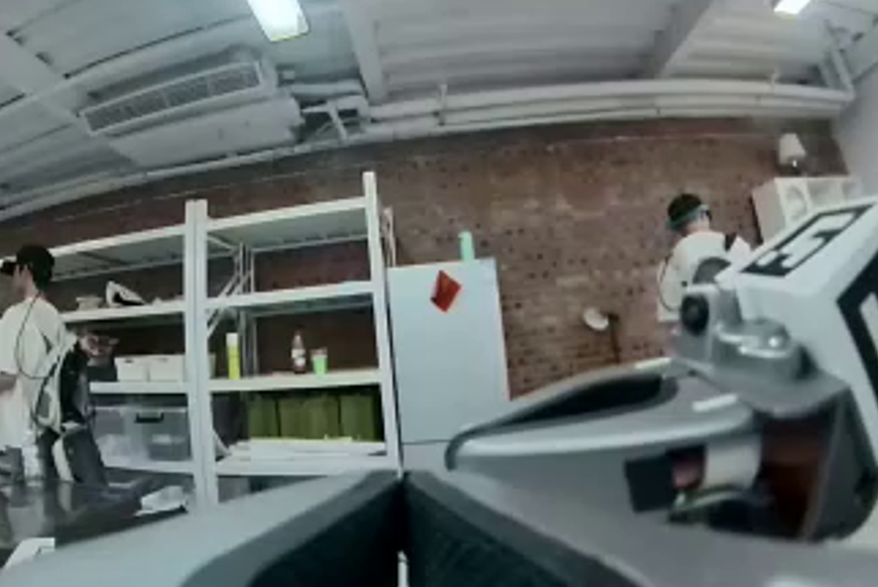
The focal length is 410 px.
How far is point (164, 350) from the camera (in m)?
2.67
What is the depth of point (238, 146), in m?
2.72
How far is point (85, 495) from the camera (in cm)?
124.2
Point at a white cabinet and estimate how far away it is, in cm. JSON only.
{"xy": [443, 350], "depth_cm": 193.5}
